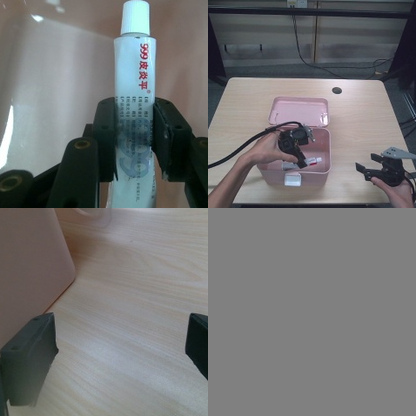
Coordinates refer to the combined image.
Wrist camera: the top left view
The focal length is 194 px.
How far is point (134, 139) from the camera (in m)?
0.10
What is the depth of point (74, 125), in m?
0.18
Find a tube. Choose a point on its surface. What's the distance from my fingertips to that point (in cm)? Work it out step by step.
Where the fingertips would meet: pixel (132, 114), depth ≈ 11.4 cm
Tube: pixel (134, 61), depth ≈ 9.5 cm
Ahead = object depth − fingertip depth = 9.5 − 11.4 = -1.9 cm
Right of the fingertips ≈ 0.0 cm
Down from the fingertips ≈ -2.7 cm
Total distance = √(ahead² + right² + down²) = √((-1.9)² + 0.0² + (-2.7)²) = 3.3 cm
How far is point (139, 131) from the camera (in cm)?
9.6
